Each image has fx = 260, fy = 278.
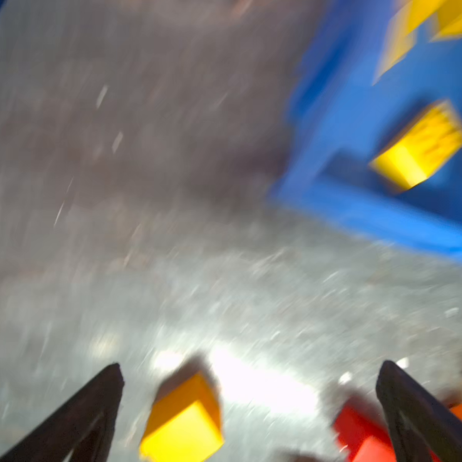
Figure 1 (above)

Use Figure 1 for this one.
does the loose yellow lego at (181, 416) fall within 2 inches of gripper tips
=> No
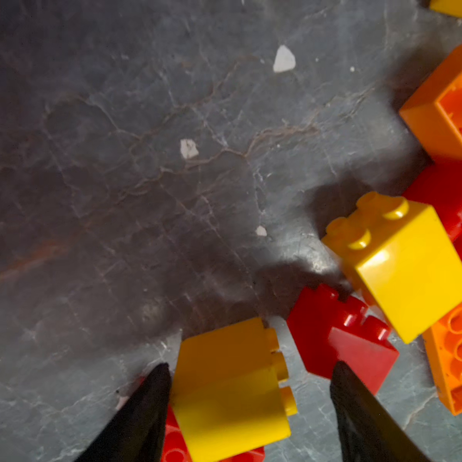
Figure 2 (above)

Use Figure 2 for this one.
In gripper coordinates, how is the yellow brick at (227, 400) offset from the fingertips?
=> 0.3 inches left; 0.2 inches down; 0.1 inches back
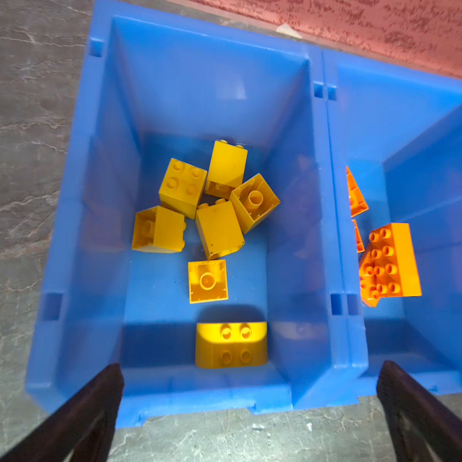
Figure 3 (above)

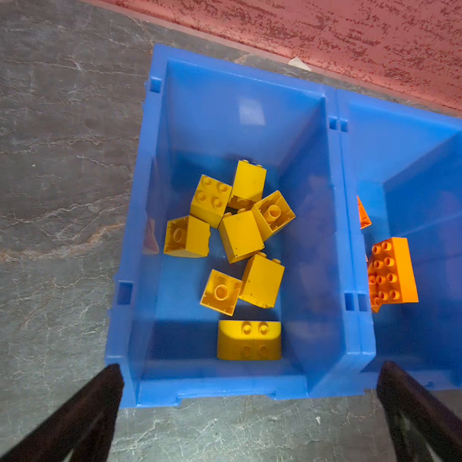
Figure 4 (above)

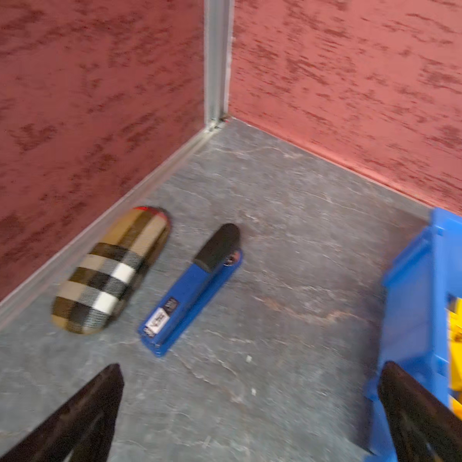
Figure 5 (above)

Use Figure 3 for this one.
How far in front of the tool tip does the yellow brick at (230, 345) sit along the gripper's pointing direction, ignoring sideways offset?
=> 3.5 inches
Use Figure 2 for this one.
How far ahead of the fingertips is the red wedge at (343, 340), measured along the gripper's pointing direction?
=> 0.2 inches
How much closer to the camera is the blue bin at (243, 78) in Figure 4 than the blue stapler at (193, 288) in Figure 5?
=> 2.4 inches
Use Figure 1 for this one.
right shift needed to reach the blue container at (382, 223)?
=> Yes
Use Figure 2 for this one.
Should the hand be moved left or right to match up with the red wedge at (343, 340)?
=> Right
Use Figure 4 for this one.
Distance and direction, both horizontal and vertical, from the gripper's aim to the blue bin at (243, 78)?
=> 0.1 inches left; 3.8 inches up
